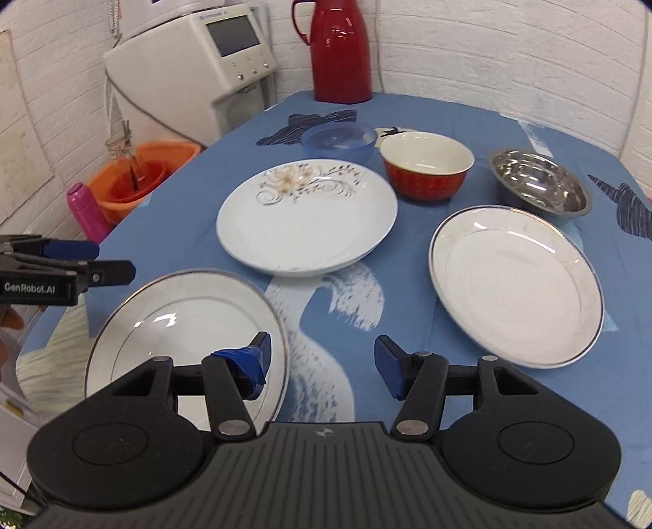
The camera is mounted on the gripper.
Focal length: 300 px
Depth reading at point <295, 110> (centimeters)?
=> approximately 60.4 cm
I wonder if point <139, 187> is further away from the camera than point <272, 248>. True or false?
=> true
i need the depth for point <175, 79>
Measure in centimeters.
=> approximately 57.1 cm
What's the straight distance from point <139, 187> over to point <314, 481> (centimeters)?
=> approximately 85.4 cm
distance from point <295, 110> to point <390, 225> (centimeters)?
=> approximately 47.0 cm
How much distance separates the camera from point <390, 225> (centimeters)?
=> approximately 26.7 cm
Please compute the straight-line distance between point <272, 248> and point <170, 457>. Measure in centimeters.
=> approximately 26.5 cm
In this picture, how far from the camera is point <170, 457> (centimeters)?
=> approximately 4.3 cm
